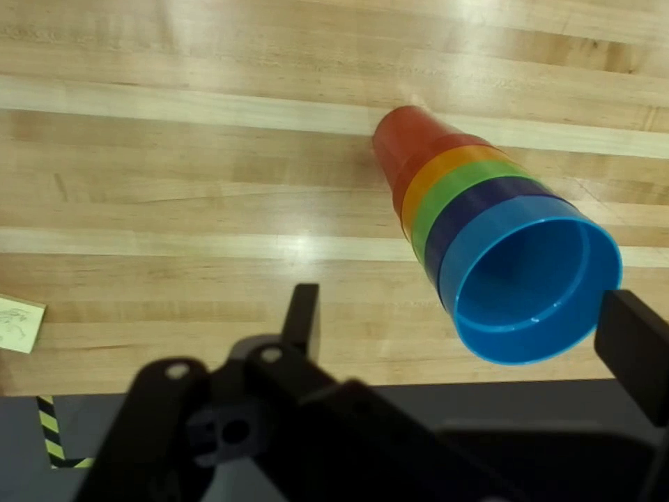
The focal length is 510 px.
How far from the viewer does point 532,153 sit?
0.495m

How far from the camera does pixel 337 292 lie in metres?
0.545

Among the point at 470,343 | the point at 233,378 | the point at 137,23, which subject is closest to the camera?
the point at 233,378

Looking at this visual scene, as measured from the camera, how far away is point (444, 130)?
367 millimetres

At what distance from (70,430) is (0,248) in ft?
5.359

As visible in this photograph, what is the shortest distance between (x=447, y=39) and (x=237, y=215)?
24.5cm

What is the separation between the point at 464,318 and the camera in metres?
0.287

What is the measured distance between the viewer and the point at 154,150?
45.0 cm

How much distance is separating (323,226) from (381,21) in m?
0.193

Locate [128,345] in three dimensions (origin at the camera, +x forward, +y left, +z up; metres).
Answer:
(0.545, 0.212, -0.098)

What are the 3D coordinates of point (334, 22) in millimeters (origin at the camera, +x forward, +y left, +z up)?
(417, -1, 186)

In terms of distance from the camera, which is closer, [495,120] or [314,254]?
[495,120]

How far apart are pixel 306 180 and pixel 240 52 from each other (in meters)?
0.123

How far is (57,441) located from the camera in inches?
73.57

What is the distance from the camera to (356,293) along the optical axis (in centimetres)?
54.9

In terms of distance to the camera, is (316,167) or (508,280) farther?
(316,167)

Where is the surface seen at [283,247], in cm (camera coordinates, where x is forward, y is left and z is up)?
(51.2, 5.0, 0.3)

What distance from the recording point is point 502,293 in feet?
1.024

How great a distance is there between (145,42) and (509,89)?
311 millimetres

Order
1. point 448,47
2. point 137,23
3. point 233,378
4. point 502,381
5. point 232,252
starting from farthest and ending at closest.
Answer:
point 502,381, point 232,252, point 448,47, point 137,23, point 233,378

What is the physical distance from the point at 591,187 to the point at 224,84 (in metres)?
0.381

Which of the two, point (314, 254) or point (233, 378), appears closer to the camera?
point (233, 378)

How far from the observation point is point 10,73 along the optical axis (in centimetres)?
40.9
